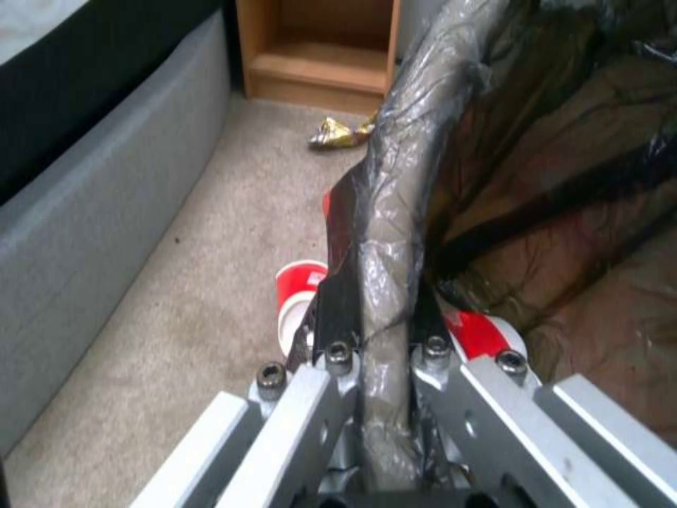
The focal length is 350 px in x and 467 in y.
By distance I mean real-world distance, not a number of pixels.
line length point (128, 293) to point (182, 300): 8.9 cm
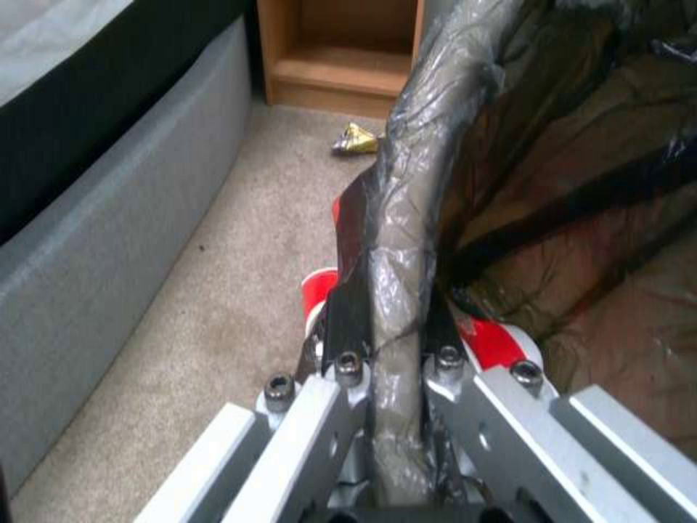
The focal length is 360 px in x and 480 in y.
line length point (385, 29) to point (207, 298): 85.2 cm
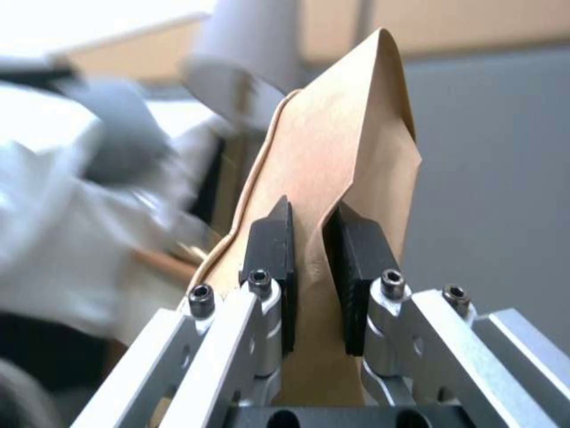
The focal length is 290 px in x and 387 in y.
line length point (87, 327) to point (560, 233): 89.2 cm
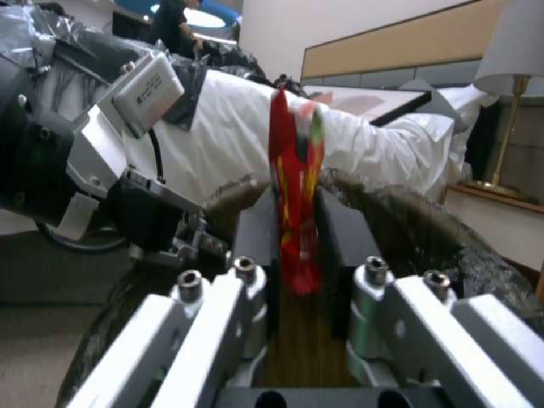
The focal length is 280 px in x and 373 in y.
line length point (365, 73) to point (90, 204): 218.3 cm
